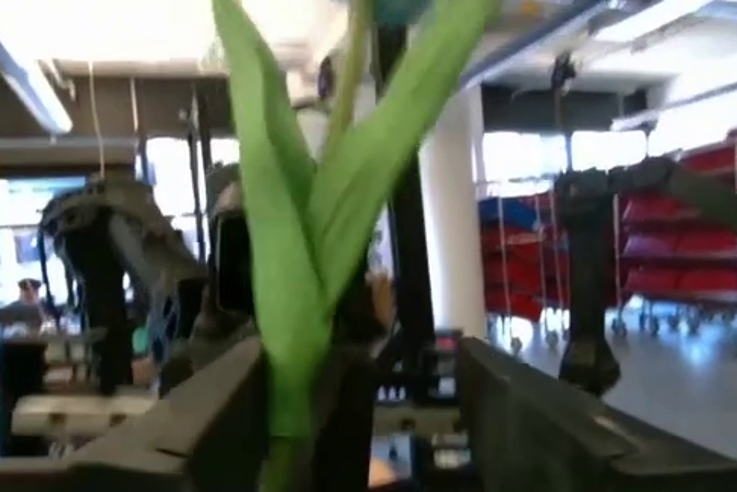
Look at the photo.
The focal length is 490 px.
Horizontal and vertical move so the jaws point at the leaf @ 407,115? right by 8 millimeters, then up by 52 millimeters
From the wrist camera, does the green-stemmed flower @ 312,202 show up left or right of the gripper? left
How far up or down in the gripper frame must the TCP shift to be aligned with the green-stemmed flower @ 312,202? up by 35 millimeters
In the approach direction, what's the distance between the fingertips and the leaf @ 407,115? 8 millimeters
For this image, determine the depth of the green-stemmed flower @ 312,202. 102 millimeters
